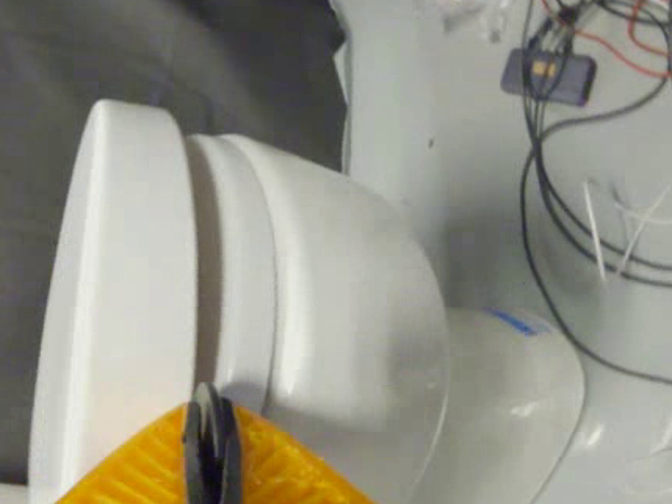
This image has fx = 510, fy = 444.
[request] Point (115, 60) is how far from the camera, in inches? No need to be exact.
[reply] 29 inches.
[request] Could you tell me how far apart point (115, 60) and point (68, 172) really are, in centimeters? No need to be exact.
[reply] 24 centimeters.
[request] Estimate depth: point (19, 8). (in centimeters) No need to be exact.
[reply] 63 centimeters.
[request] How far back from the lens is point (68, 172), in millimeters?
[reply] 683 millimeters.
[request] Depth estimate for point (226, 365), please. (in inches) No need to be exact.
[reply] 6 inches.
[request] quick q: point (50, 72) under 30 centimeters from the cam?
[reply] No.
